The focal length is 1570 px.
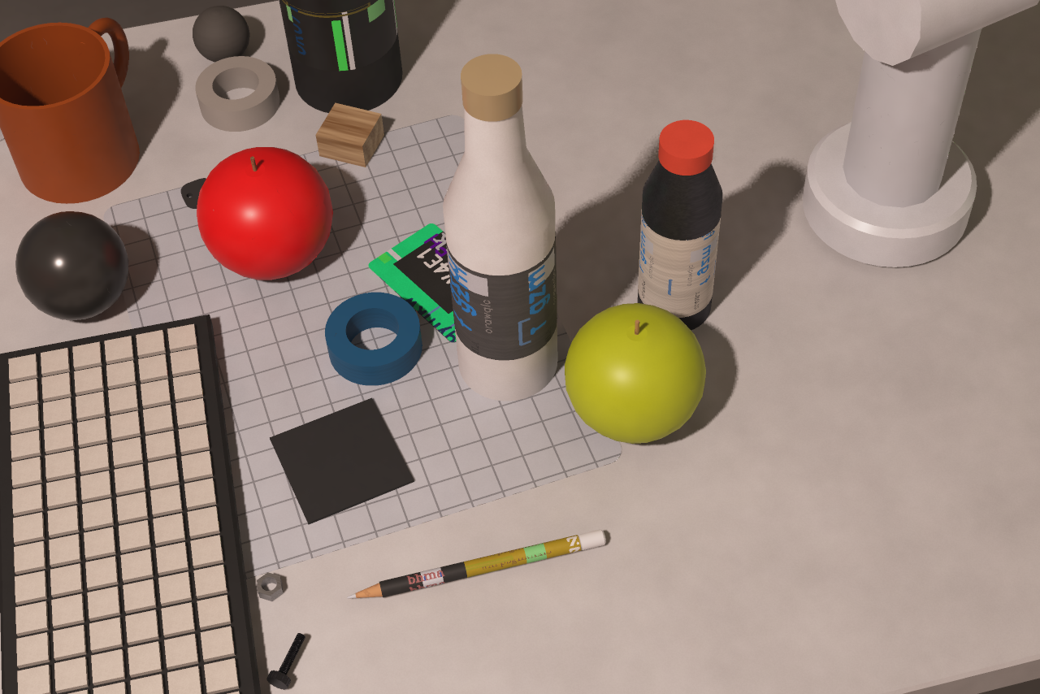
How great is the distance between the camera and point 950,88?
0.894 m

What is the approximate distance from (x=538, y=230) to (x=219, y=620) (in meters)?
0.265

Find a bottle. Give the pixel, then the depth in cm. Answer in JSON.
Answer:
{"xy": [681, 224], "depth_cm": 87.9}

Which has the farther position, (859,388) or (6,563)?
(859,388)

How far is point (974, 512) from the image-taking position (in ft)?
2.865

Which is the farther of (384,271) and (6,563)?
(384,271)

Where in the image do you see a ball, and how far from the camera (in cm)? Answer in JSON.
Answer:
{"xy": [71, 266], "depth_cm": 92.7}

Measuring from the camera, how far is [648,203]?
2.903 ft

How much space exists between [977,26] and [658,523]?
322 mm

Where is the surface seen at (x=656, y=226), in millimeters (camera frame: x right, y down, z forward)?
(77, -68, 889)

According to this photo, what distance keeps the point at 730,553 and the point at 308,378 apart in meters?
0.274

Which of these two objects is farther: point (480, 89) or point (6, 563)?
point (6, 563)

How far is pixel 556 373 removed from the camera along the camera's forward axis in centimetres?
94.0

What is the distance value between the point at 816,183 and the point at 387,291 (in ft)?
0.911

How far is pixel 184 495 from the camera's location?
0.878 meters

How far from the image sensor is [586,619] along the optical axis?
0.840 m

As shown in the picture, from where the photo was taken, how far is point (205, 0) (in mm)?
2281

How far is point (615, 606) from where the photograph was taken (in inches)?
33.23

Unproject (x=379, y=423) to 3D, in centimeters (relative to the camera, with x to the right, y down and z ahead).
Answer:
(-8.3, 4.5, 91.9)
